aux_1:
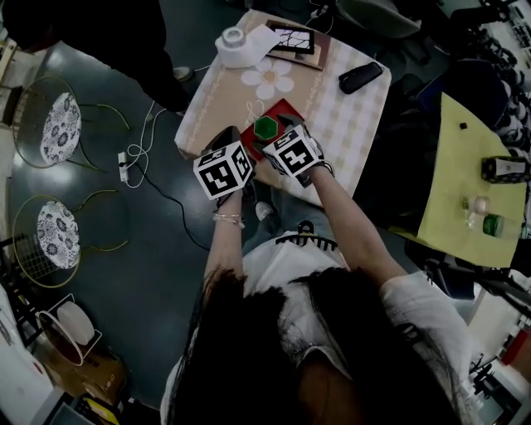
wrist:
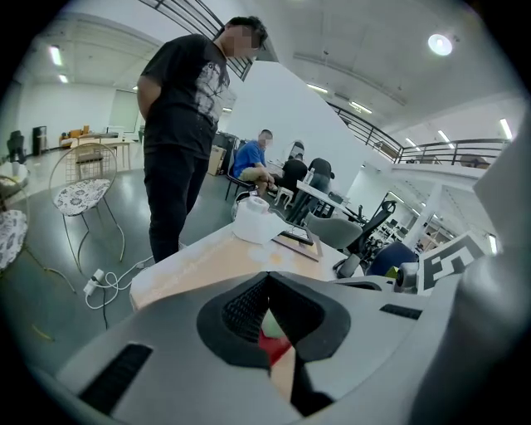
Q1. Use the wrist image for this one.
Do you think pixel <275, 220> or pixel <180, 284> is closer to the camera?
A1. pixel <180, 284>

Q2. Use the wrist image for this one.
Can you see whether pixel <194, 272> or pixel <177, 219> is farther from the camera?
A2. pixel <177, 219>

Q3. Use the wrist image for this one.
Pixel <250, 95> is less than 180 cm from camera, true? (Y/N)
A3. N

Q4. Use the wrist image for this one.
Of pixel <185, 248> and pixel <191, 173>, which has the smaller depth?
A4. pixel <185, 248>

